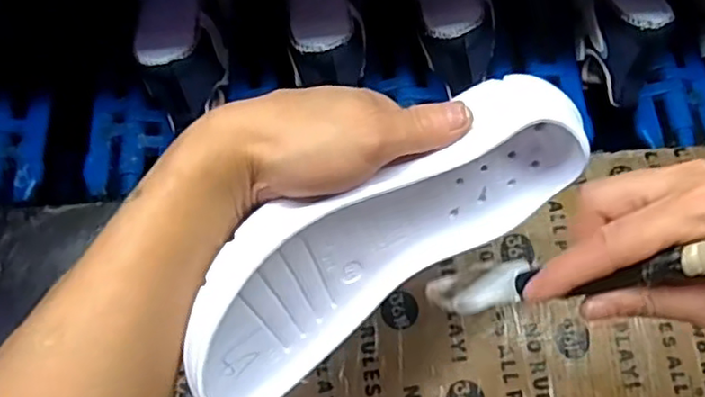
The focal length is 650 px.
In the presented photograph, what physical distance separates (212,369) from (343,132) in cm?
13.6

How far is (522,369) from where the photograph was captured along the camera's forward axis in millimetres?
528

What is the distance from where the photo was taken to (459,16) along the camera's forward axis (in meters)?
0.594

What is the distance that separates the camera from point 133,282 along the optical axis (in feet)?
0.943

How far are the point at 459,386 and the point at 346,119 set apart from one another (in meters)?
0.303

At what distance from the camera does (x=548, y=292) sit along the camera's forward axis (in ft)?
0.973

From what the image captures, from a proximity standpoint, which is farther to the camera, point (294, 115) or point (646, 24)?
point (646, 24)

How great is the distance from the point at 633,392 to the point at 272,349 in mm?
329

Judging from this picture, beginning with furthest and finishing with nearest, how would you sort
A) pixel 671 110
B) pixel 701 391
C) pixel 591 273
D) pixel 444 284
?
pixel 671 110
pixel 701 391
pixel 444 284
pixel 591 273

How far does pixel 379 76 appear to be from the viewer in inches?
28.90

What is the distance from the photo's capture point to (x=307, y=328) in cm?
37.0

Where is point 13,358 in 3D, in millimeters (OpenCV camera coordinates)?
(-141, 68, 285)

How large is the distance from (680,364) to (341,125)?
39.3cm

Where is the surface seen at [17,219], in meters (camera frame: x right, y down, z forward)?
(-0.301, 0.021, 0.622)

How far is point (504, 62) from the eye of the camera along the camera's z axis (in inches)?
26.55

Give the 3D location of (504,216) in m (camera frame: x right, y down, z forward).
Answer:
(0.092, 0.011, 0.381)

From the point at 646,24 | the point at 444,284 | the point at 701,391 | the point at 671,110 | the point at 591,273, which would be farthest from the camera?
the point at 671,110

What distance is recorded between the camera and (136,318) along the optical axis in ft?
0.941

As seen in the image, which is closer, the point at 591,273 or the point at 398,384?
the point at 591,273

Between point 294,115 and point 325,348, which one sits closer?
point 294,115

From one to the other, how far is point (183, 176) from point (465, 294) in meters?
0.152

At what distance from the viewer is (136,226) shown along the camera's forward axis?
0.971 ft

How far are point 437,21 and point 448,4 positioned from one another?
0.025 m
